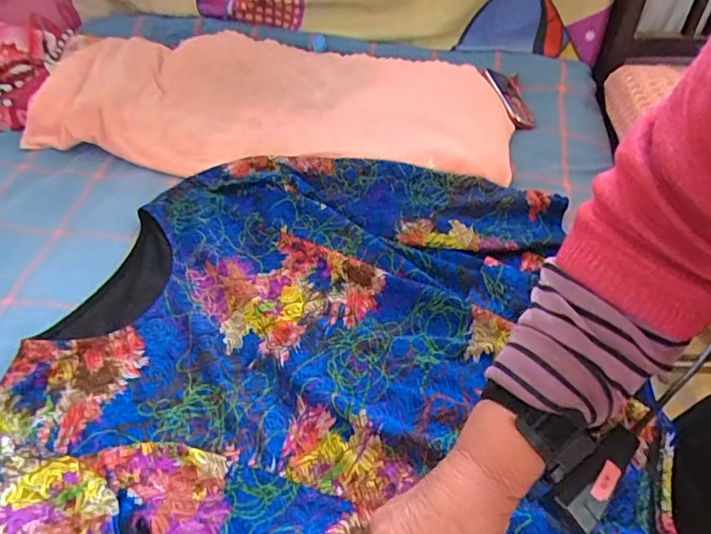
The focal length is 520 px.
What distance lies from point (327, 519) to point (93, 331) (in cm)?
30.4

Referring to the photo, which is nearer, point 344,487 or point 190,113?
point 344,487

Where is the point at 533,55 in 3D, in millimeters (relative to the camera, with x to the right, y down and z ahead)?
(289, -343, 854)

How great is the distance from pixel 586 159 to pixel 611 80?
0.17m

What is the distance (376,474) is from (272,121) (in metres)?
0.52

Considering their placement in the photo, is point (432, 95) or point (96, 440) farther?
point (432, 95)

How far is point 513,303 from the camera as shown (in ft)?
1.76

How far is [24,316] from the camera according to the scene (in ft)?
1.78

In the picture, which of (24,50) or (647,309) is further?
(24,50)

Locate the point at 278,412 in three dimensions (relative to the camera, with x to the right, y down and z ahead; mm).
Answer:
(-69, 131, 471)

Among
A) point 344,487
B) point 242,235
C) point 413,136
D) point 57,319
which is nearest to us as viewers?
point 344,487

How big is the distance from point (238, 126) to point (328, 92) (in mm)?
140

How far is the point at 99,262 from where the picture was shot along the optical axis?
1.954 ft

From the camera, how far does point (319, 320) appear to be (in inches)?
21.38

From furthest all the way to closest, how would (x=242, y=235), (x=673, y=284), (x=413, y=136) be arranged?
(x=413, y=136) > (x=242, y=235) > (x=673, y=284)

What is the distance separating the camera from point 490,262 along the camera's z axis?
563 mm

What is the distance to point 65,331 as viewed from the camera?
1.732 feet

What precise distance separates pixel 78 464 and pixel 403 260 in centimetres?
35.2

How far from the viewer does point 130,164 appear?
2.301 feet

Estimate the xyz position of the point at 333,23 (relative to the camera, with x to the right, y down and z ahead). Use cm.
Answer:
(-3.7, -41.0, 88.3)

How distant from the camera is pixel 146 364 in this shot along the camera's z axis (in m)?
0.50

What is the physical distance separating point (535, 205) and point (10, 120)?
71.6 centimetres

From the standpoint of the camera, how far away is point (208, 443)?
45.7 cm
